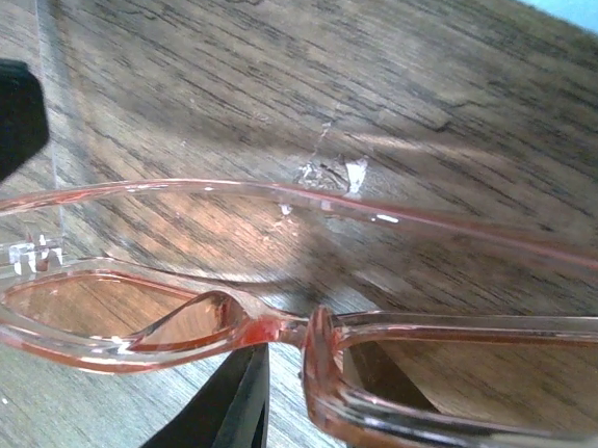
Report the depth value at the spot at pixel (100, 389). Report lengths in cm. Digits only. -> 14.6
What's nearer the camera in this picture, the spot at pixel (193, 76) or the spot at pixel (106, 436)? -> spot at pixel (193, 76)
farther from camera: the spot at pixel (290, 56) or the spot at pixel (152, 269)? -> spot at pixel (152, 269)
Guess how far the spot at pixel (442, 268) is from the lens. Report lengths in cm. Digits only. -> 8.3
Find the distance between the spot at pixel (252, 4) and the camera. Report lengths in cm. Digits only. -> 8.2
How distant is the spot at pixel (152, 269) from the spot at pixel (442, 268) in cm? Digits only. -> 7.9
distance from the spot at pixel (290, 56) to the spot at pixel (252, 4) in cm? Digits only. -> 1.4
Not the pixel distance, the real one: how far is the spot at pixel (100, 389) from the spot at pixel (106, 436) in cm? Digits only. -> 2.2
